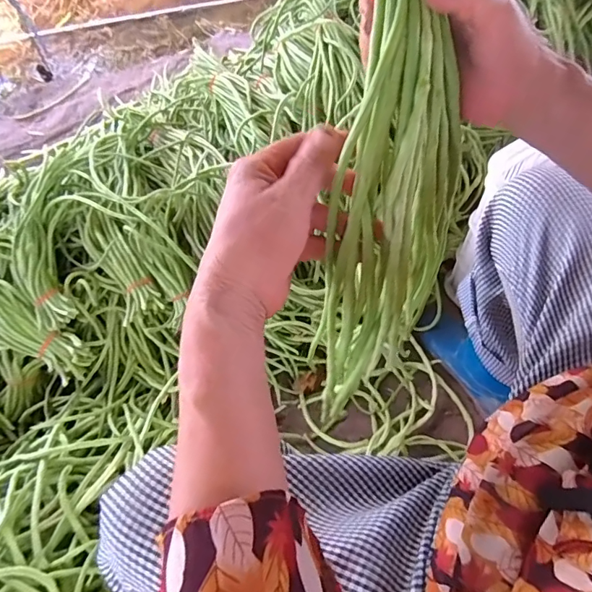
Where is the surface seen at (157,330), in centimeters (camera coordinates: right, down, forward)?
(-21.4, 5.2, 76.5)

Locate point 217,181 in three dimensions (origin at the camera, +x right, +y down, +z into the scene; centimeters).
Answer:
(-12.4, -19.1, 76.4)

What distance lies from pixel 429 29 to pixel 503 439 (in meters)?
0.267

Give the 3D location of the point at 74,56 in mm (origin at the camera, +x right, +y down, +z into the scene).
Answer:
(-993, -1098, 2158)

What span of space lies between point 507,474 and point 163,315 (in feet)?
1.995

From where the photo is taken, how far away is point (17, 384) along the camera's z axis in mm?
778

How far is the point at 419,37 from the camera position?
23.2 cm

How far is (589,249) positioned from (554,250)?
0.031 meters

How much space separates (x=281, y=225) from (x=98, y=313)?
62.6 centimetres

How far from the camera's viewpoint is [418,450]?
742 millimetres

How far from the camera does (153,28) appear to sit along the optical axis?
2.209 m

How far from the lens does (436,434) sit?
29.67 inches

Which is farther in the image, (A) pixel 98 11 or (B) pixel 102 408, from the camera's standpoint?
(A) pixel 98 11

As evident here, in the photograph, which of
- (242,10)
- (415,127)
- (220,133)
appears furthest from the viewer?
(242,10)

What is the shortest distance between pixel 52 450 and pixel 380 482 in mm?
497

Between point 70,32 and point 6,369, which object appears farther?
point 70,32

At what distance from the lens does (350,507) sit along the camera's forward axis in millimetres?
371

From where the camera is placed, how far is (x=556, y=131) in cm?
28.4

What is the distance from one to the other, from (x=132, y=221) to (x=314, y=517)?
21.49 inches

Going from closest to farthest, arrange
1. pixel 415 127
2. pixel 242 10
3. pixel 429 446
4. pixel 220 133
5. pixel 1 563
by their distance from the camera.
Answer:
pixel 415 127
pixel 1 563
pixel 429 446
pixel 220 133
pixel 242 10

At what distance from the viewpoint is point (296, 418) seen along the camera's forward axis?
2.592 feet

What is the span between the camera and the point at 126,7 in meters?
2.368
